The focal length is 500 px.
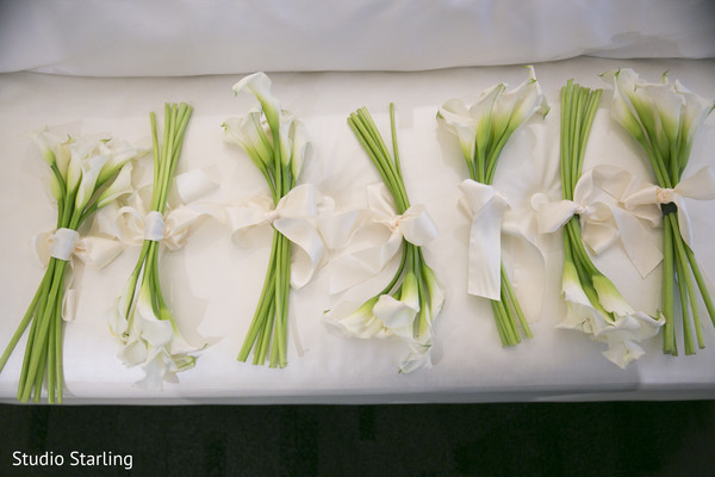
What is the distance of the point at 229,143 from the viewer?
86 cm

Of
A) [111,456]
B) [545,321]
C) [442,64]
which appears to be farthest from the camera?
[111,456]

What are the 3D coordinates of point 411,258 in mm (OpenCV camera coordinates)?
(82, 30, 751)

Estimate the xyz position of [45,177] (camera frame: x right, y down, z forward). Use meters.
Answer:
(-0.53, -0.10, 0.85)

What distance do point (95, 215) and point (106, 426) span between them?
583 millimetres

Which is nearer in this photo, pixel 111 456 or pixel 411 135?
pixel 411 135

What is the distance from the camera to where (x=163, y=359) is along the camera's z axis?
0.70m

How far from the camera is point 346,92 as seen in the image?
35.3 inches

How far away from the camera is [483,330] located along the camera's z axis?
76 cm

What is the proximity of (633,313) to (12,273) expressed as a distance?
0.94m

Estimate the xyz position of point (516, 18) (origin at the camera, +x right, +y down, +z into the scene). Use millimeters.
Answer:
(266, -367, 833)

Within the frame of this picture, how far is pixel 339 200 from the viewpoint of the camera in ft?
2.71

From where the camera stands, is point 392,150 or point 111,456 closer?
point 392,150

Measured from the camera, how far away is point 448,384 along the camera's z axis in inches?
29.7

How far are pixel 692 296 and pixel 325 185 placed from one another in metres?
0.58

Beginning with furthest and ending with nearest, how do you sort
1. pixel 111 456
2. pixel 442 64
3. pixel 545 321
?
pixel 111 456, pixel 442 64, pixel 545 321

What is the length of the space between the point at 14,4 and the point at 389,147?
678mm

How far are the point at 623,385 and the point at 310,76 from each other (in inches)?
28.6

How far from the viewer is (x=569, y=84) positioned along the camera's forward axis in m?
0.83

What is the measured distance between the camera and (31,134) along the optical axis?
2.61ft

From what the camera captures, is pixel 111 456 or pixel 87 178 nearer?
pixel 87 178

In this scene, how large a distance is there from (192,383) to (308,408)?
0.43 meters

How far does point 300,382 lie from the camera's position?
29.7 inches
